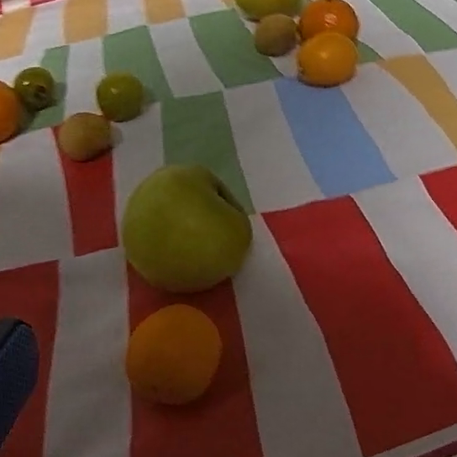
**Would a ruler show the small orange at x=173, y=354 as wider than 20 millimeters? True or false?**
True.

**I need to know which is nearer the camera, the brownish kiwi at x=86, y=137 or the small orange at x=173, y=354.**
The small orange.

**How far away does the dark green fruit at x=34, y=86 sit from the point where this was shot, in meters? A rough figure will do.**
0.30 meters.

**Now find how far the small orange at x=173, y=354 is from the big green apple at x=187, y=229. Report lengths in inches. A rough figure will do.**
2 inches.

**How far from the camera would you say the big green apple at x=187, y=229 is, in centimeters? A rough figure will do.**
18 centimeters.

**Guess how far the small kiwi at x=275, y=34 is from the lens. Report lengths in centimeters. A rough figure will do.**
33 centimeters.

